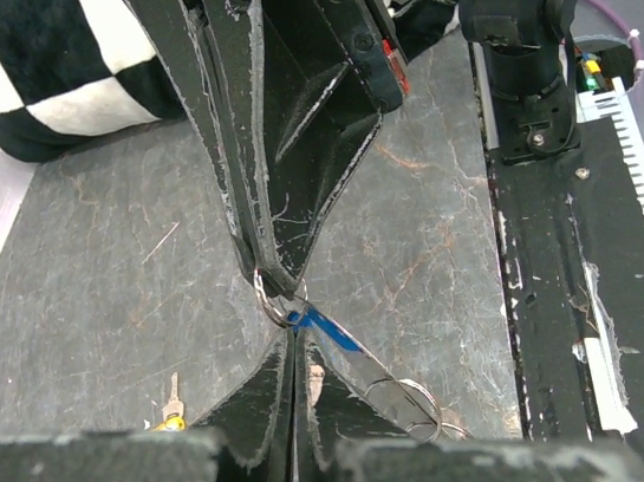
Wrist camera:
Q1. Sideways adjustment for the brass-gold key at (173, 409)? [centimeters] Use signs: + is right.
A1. -13

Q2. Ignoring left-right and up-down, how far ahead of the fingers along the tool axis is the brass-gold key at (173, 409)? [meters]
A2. 0.14

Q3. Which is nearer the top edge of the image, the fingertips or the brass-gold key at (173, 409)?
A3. the fingertips

